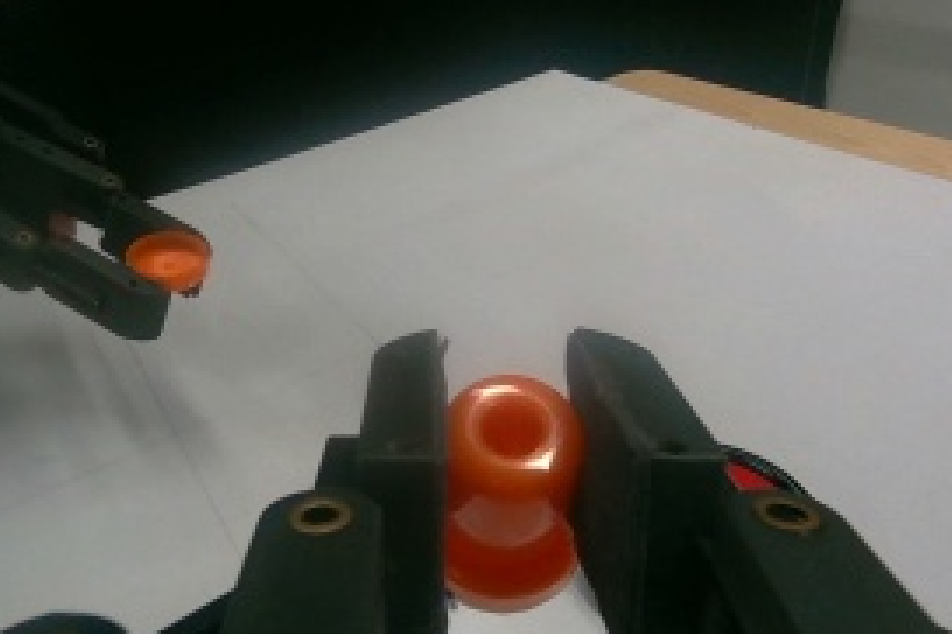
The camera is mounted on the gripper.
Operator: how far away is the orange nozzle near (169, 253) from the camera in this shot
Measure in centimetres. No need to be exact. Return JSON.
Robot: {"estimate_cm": 26}
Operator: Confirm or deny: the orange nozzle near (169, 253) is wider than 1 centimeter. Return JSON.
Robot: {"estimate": true}
